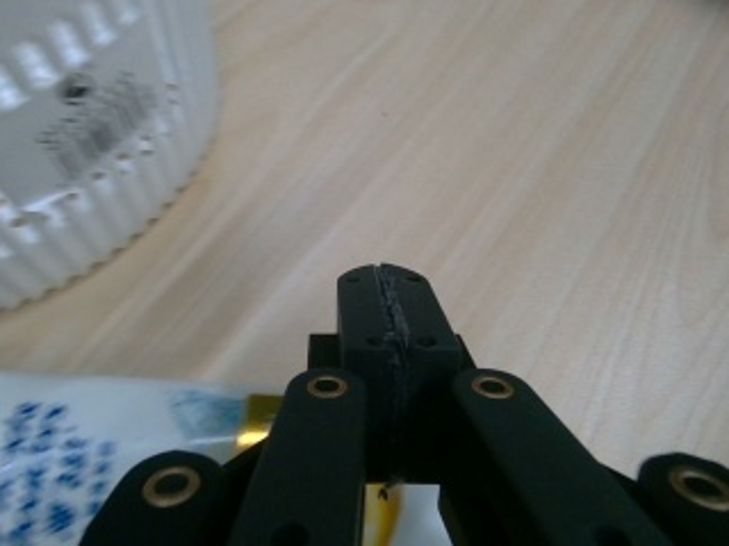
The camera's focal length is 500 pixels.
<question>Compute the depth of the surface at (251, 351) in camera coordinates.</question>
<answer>The surface at (251, 351) sits 15.5 cm from the camera.</answer>
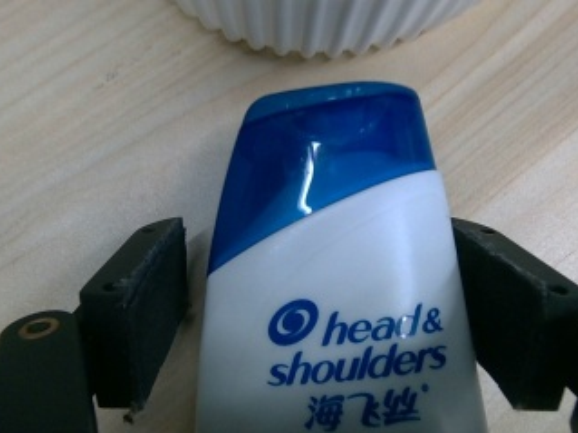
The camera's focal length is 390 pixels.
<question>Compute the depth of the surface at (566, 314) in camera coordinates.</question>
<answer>The surface at (566, 314) sits 6.3 cm from the camera.</answer>
